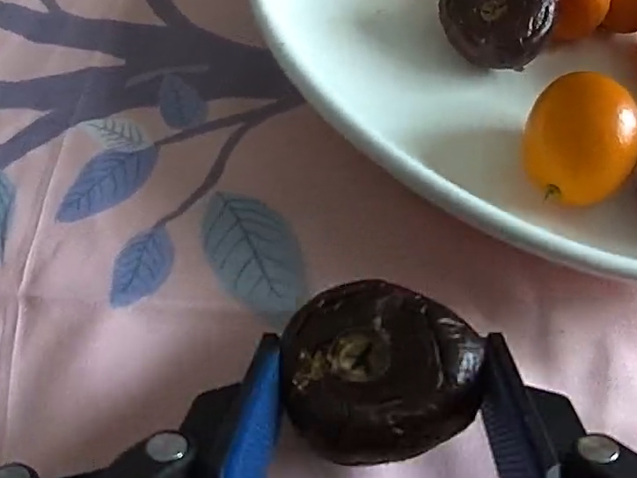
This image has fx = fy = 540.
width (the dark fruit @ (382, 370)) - 4.2 centimetres
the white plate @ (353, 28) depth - 18.6 centimetres
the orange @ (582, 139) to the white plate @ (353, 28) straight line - 9.2 centimetres
